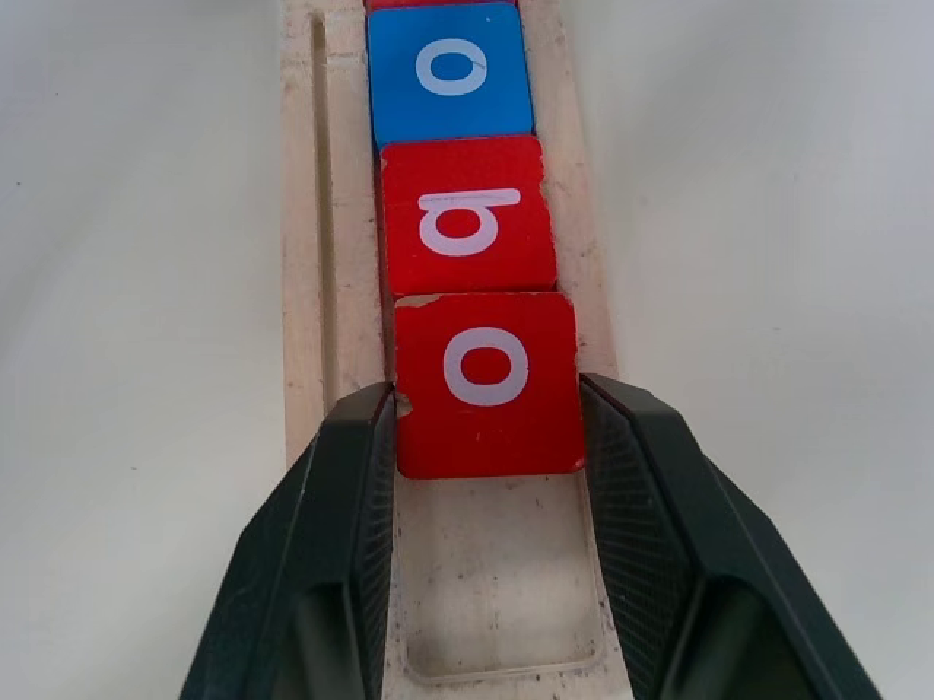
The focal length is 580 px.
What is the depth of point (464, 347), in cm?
9.7
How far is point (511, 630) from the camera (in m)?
0.099
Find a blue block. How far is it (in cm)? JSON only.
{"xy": [448, 73], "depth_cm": 10.9}
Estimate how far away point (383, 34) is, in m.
0.112
